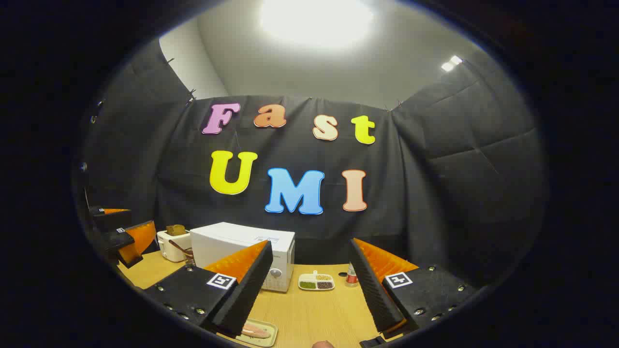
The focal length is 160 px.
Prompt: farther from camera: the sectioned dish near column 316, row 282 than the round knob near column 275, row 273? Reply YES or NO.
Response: YES

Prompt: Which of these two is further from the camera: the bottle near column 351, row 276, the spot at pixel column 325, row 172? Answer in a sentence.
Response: That would be the spot at pixel column 325, row 172.

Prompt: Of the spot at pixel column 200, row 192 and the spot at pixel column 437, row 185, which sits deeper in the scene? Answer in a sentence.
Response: It's the spot at pixel column 200, row 192.

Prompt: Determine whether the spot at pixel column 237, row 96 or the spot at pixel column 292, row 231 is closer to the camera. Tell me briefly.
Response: Going with the spot at pixel column 292, row 231.

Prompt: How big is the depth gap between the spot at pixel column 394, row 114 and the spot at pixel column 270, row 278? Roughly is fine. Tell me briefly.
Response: Around 650 millimetres, I think.

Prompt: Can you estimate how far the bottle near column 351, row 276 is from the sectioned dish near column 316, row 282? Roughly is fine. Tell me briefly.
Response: Straight line: 150 millimetres.

